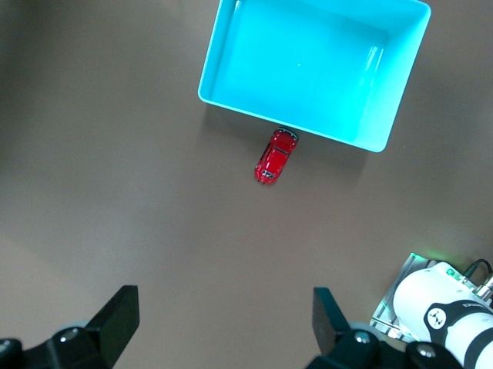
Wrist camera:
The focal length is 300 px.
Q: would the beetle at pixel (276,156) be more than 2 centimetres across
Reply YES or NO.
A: YES
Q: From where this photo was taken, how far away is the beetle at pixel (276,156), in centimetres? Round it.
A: About 51 centimetres from the camera.
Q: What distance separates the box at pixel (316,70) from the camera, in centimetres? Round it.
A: It's 51 centimetres away.
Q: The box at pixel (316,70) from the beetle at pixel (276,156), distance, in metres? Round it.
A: About 0.16 metres.
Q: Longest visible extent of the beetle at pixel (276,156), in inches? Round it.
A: close to 4 inches
